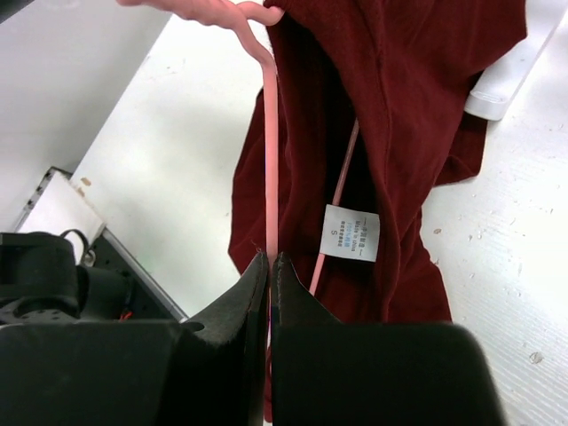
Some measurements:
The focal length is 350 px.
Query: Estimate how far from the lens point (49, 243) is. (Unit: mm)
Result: 341 mm
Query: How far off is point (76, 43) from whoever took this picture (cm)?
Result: 54.4 cm
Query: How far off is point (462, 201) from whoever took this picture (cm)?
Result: 28.4 cm
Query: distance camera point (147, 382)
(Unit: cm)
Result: 3.0 cm
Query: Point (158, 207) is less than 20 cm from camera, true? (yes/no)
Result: No
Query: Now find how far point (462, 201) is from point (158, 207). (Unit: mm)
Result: 356 mm
